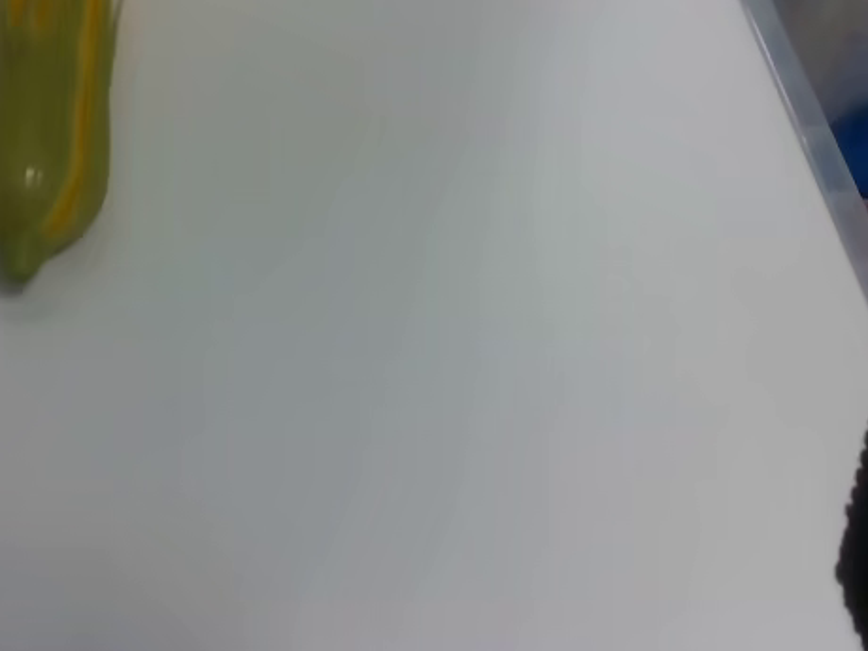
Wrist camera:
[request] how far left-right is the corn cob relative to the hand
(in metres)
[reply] left: 0.115 meters
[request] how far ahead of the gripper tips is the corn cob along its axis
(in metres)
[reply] roughly 0.295 meters
